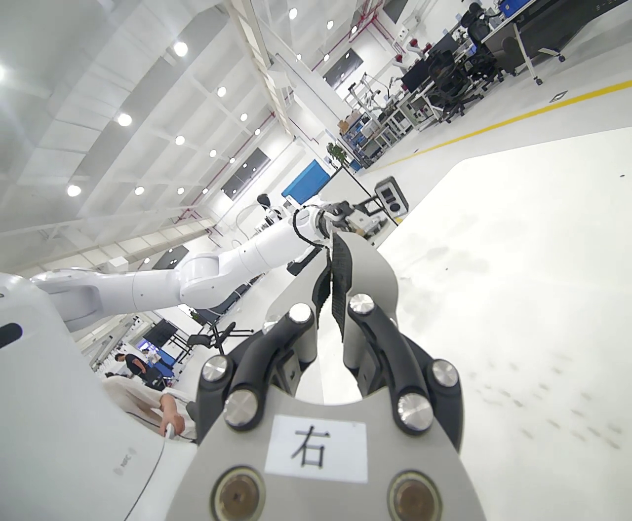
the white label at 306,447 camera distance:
51 mm.
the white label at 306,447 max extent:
22 mm.
